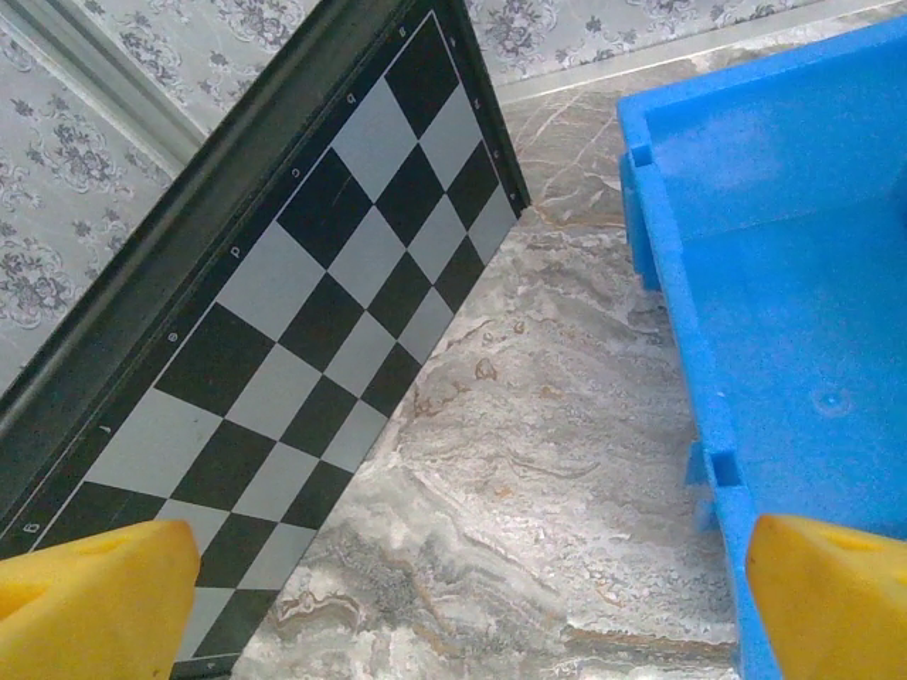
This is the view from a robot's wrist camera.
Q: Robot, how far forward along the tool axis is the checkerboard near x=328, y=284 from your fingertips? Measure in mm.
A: Approximately 178 mm
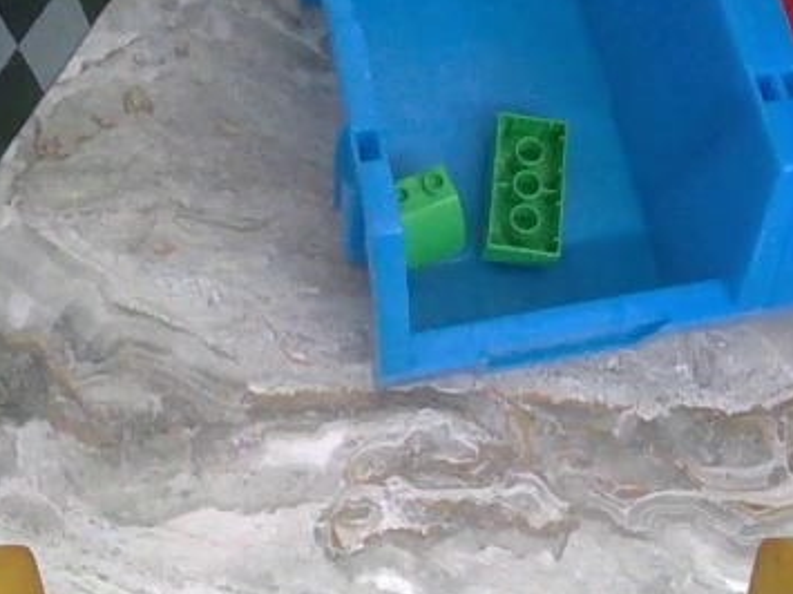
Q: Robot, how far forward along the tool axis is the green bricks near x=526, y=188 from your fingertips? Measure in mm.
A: Approximately 298 mm
